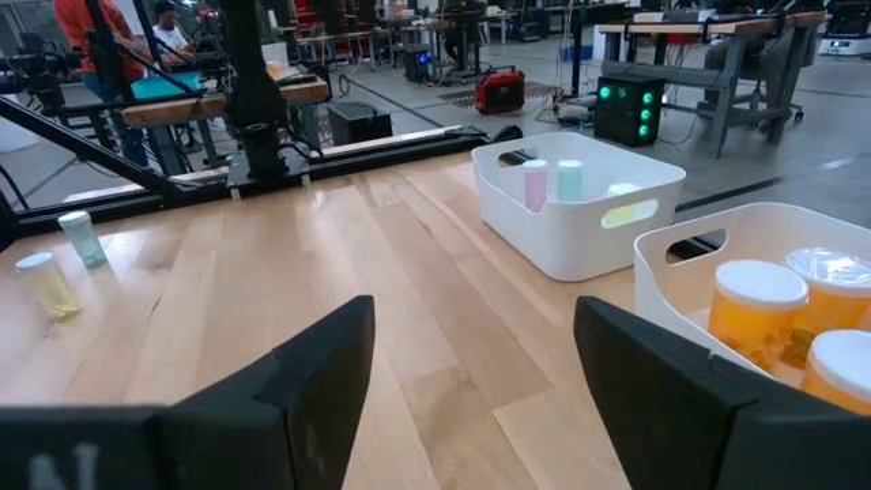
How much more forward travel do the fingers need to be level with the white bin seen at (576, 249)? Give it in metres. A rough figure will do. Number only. 0.26
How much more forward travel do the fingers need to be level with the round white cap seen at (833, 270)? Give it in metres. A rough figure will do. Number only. 0.15
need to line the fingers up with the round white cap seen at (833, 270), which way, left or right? right
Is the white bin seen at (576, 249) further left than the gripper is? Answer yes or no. no
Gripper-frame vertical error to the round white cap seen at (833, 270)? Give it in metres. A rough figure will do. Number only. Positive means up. -0.05
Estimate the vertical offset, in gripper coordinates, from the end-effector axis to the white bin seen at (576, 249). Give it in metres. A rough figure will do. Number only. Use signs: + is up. -0.08
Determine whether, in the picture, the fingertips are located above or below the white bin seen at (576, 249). below
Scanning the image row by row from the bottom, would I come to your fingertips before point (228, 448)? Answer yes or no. no
